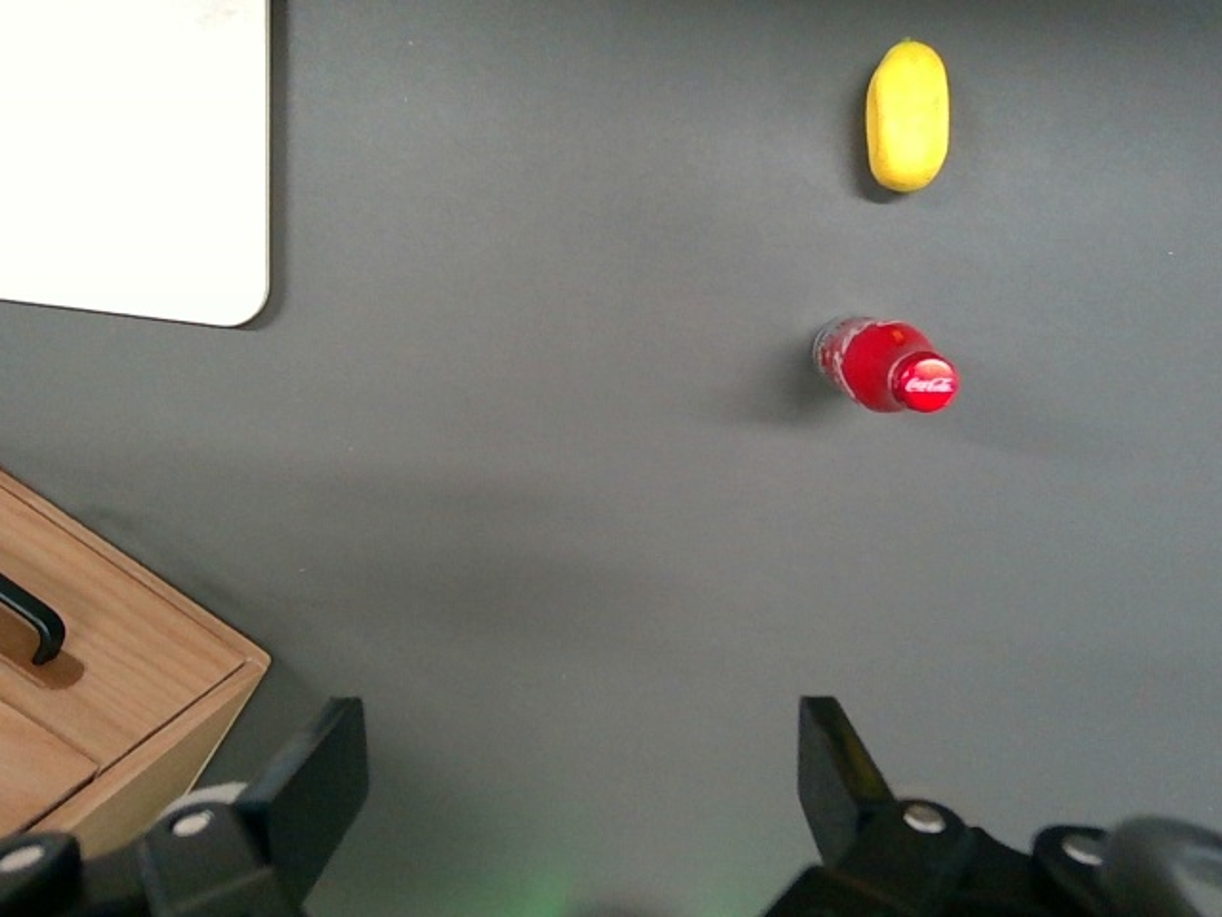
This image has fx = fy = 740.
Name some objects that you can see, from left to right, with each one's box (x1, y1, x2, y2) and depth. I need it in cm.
1. white board: [0, 0, 269, 327], 52.1 cm
2. wooden drawer cabinet: [0, 474, 269, 854], 50.6 cm
3. red coca-cola bottle: [813, 317, 959, 413], 36.3 cm
4. yellow mango: [865, 38, 949, 193], 42.9 cm

